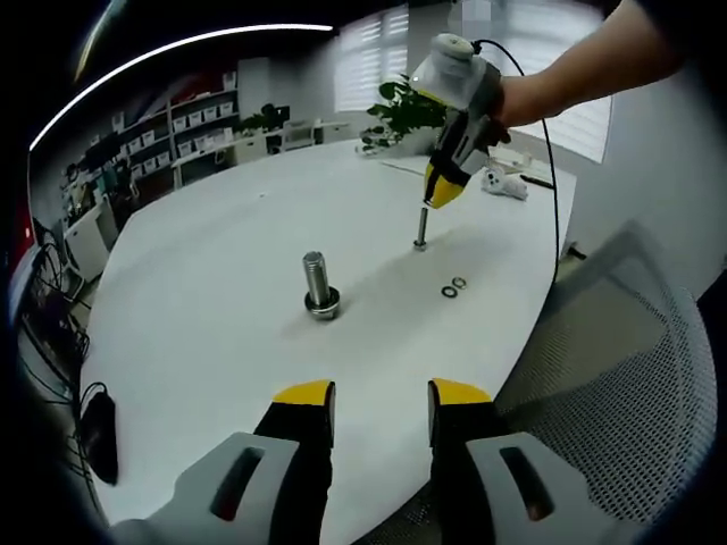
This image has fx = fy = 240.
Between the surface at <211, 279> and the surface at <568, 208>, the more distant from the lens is the surface at <568, 208>.
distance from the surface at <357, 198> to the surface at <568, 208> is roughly 67.7cm
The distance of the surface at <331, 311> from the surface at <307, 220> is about 23.6cm.
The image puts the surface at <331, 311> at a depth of 23.5cm.
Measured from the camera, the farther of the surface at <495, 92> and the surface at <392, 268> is the surface at <392, 268>.
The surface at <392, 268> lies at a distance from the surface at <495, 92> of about 24.5cm.
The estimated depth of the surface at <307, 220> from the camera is 41.2cm.
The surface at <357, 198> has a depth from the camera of 49.2cm.
